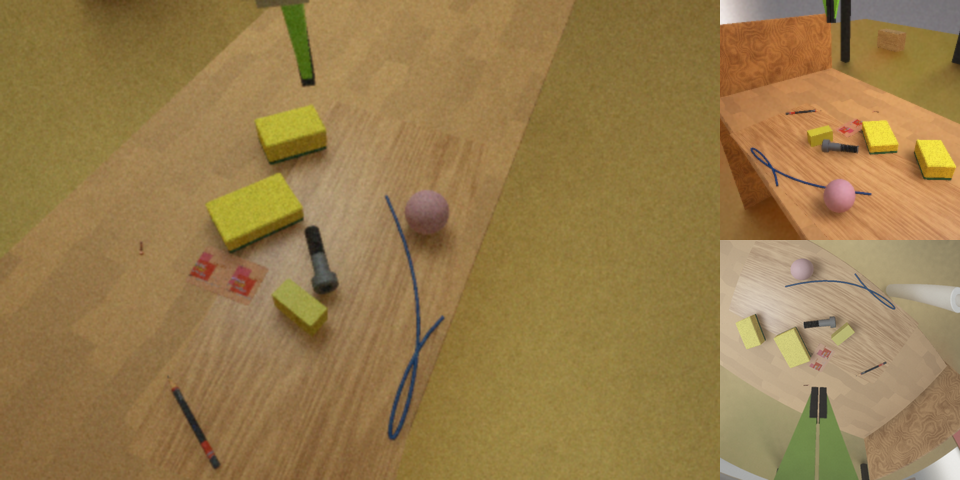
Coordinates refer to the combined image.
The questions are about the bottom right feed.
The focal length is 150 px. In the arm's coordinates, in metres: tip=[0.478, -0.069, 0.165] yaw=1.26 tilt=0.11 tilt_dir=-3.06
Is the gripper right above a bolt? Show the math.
Bolt: pixel (821, 323)
Spot straight below the gripper: (825, 324)
Error right in the picture ≈ -0.011 m
Error up in the picture ≈ 0.003 m
Picture right, in the arm's axes = (cos(yaw), sin(yaw)) = (cos(1.26), sin(1.26)) = (0.306, 0.952)
Picture up, in the arm's axes = (-sin(yaw), cos(yaw)) = (-0.952, 0.306)
Move = error right × picture right + error up × picture up = -0.011 × (0.306, 0.952) + 0.003 × (-0.952, 0.306) = (-0.006, -0.010) m
Goal = tip + move = (0.478, -0.069) + (-0.006, -0.010) = (0.472, -0.079) m
Length of the move = √((-0.006)² + (-0.010)²) = 0.012 m
Lined up (within 0.02 m)? 0.012 < 0.02, so yes
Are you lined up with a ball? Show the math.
Ball: pixel (802, 269)
Spot straight below the gripper: (825, 324)
Error right in the picture ≈ -0.058 m
Error up in the picture ≈ 0.138 m
Picture right, in the arm's axes = (cos(yaw), sin(yaw)) = (cos(1.26), sin(1.26)) = (0.306, 0.952)
Picture up, in the arm's axes = (-sin(yaw), cos(yaw)) = (-0.952, 0.306)
Move = error right × picture right + error up × picture up = -0.058 × (0.306, 0.952) + 0.138 × (-0.952, 0.306) = (-0.149, -0.013) m
Goal = tip + move = (0.478, -0.069) + (-0.149, -0.013) = (0.329, -0.082) m
Length of the move = √((-0.149)² + (-0.013)²) = 0.150 m
Lined up (within 0.02 m)? 0.150 ≥ 0.02, so no
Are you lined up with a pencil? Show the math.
Pencil: pixel (872, 368)
Spot straight below the gripper: (825, 324)
Error right in the picture ≈ 0.156 m
Error up in the picture ≈ -0.137 m
Picture right, in the arm's axes = (cos(yaw), sin(yaw)) = (cos(1.26), sin(1.26)) = (0.306, 0.952)
Picture up, in the arm's axes = (-sin(yaw), cos(yaw)) = (-0.952, 0.306)
Move = error right × picture right + error up × picture up = 0.156 × (0.306, 0.952) + (-0.137) × (-0.952, 0.306) = (0.178, 0.107) m
Goal = tip + move = (0.478, -0.069) + (0.178, 0.107) = (0.656, 0.038) m
Length of the move = √(0.178² + 0.107²) = 0.208 m
Lined up (within 0.02 m)? 0.208 ≥ 0.02, so no
